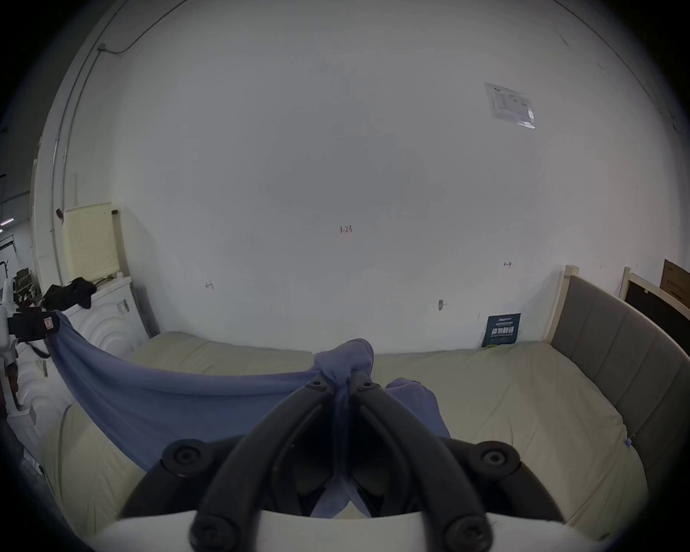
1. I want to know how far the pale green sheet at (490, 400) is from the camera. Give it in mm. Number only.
456
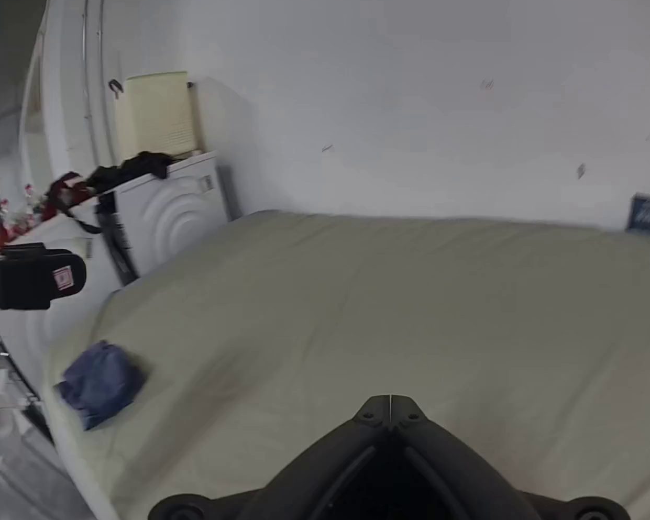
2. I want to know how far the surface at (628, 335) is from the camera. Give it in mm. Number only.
310
